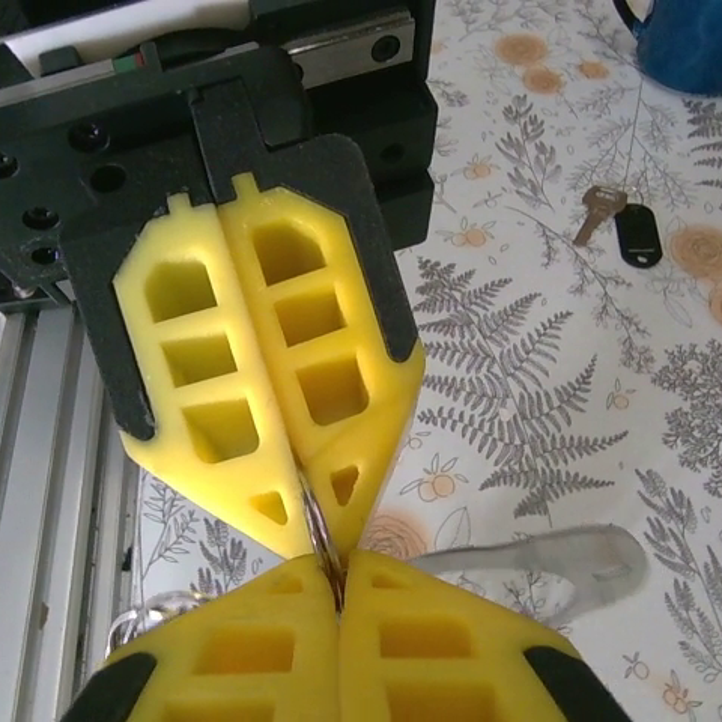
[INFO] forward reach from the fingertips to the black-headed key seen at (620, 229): 27 centimeters.
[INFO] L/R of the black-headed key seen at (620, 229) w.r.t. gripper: Right.
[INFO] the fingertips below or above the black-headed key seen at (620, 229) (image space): Below.
